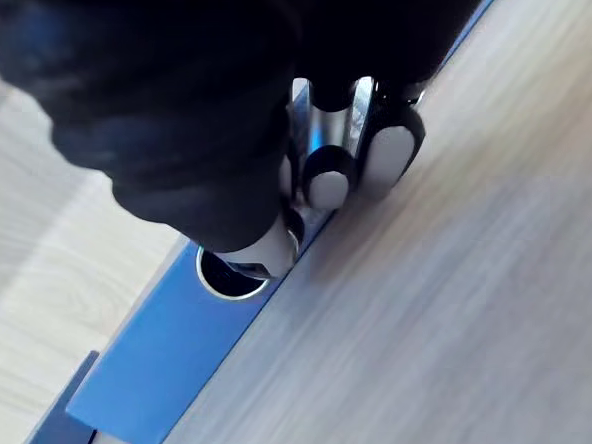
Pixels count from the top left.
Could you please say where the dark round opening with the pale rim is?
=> In the blue bar
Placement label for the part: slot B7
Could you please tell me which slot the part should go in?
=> The part should go in slot B7.
What's the distance to the point at (582, 183) from the camera position (inches)? Format: JSON
=> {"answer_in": 2.8}
Based on this photo, what's the distance between the point at (492, 207) and the point at (555, 42) (inches)? Format: JSON
=> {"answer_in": 2.8}
The spot at (453, 313) — depth (inches)? Format: JSON
=> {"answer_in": 3.0}
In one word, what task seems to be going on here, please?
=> Insertion
How far off is the point at (229, 226) from the spot at (453, 313) (inches)? Format: JSON
=> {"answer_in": 2.3}
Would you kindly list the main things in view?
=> Black robotic hand, blue bar with a hole, pale wood-grain surface
